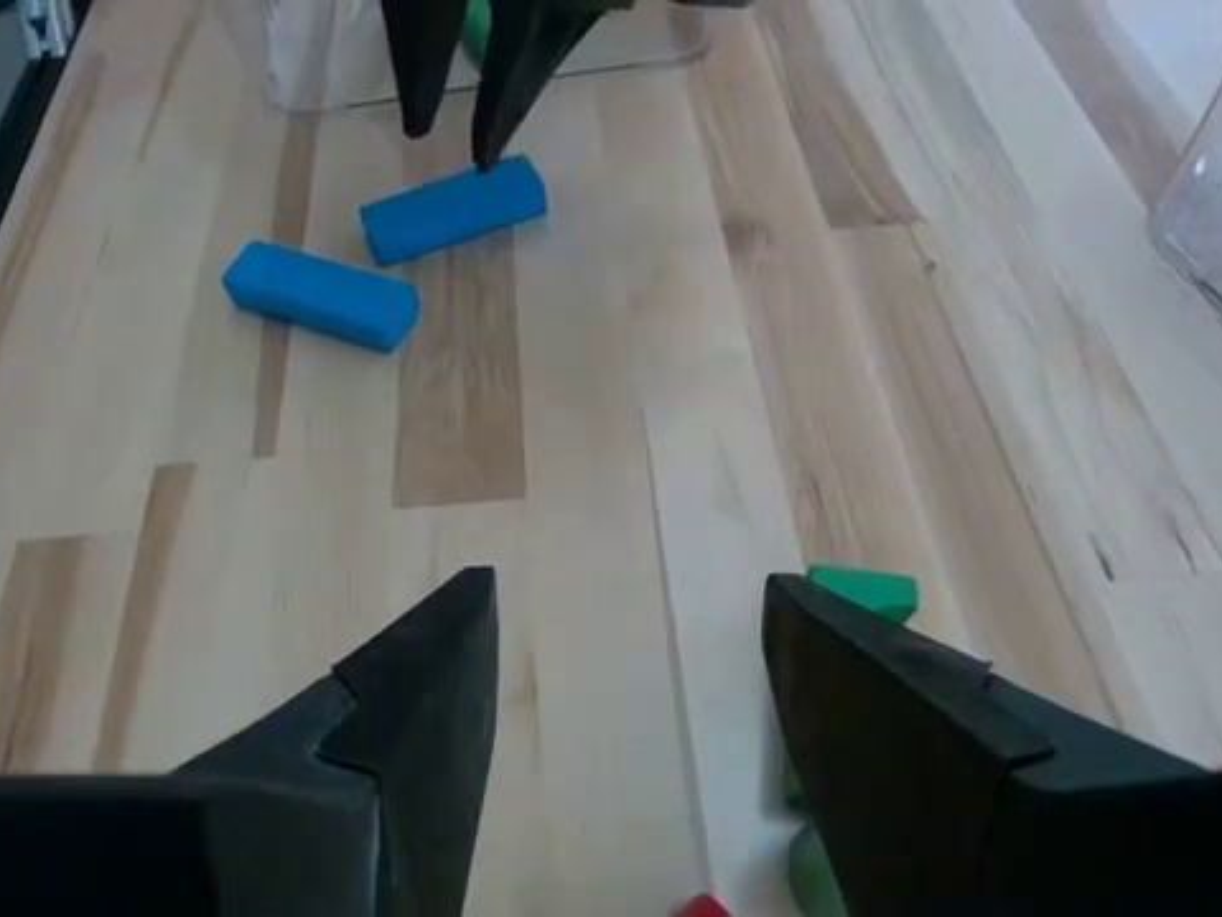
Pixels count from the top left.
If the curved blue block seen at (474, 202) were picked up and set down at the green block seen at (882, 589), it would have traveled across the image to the right.
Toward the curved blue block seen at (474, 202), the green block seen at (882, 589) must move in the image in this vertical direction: up.
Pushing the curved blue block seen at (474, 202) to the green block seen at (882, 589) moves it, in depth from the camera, closer
